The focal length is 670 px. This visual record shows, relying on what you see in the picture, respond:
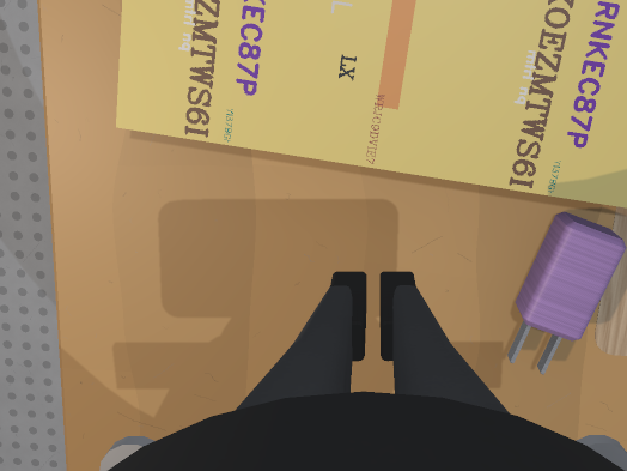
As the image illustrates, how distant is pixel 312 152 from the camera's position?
0.225 meters

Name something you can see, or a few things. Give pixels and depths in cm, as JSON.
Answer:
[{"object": "charger", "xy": [566, 282], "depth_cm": 23.4}, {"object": "book", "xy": [461, 58], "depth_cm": 21.1}]

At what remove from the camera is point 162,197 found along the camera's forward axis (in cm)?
26.2

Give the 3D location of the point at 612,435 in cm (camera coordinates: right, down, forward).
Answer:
(12.4, 8.3, 27.0)

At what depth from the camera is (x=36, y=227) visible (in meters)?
1.034

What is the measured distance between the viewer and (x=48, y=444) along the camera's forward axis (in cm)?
113.8

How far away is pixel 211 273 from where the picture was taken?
0.269 metres

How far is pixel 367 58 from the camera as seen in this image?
215 mm

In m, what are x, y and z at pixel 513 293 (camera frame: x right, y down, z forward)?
(0.079, 0.023, 0.258)

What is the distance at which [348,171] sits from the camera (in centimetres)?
25.2

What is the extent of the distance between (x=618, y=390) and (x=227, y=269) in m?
0.165

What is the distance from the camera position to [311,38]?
215 millimetres
